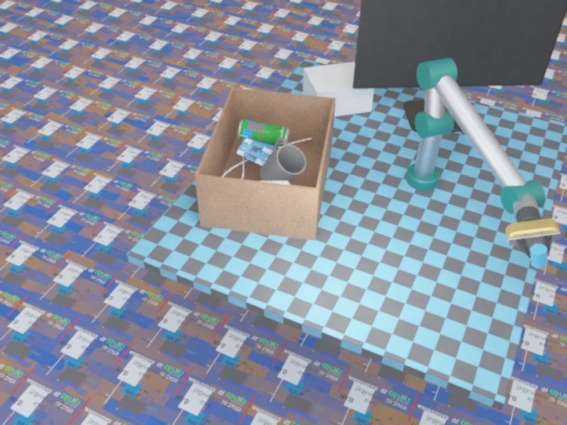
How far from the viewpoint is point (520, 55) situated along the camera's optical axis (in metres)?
1.839

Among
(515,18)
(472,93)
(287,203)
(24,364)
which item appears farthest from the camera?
(472,93)

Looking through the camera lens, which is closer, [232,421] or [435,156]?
[435,156]

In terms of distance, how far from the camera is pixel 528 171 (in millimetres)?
1783

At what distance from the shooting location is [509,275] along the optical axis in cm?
149.5

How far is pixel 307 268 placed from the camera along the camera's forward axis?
1.505 meters

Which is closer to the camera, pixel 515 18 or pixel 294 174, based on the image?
pixel 294 174

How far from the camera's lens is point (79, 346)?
2186mm

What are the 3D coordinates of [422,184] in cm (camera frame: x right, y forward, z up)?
(38.0, 169.7, 7.7)

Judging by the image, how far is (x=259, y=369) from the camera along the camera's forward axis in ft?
6.978

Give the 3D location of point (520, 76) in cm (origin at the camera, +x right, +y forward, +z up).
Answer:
(72.3, 188.9, 41.4)

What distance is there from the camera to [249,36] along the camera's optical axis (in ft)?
12.676

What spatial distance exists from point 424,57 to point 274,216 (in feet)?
2.299

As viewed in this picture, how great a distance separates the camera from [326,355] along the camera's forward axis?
217.2cm

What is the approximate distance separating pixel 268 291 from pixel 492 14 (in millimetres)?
1012

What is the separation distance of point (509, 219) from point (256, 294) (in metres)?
0.712

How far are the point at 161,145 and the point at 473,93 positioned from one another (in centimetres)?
171.7

